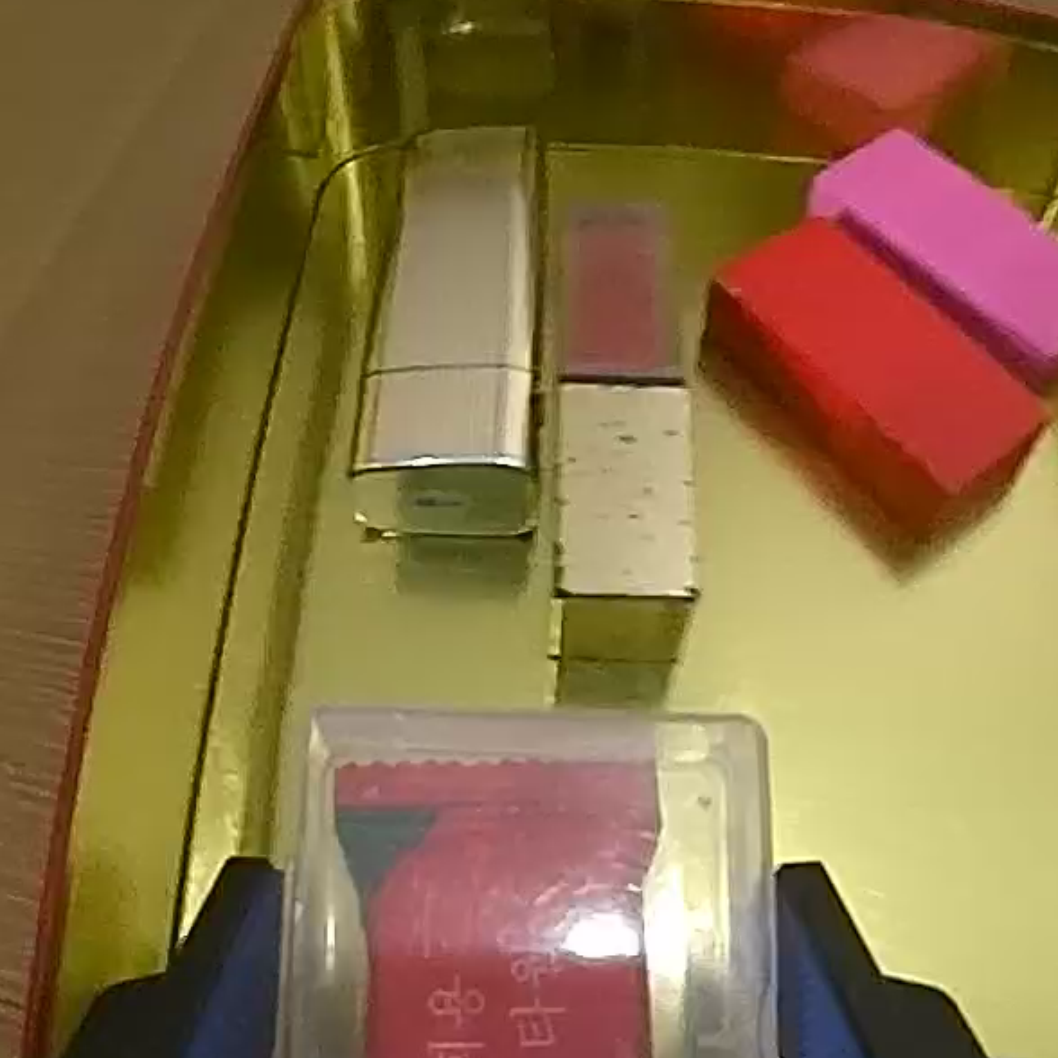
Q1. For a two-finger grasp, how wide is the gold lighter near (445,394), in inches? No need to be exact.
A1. 1

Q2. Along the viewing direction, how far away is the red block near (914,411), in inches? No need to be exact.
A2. 7

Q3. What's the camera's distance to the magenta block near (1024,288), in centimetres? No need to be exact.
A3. 20

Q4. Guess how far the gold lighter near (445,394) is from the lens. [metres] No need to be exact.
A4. 0.18

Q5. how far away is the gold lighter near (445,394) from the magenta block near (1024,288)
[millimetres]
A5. 114

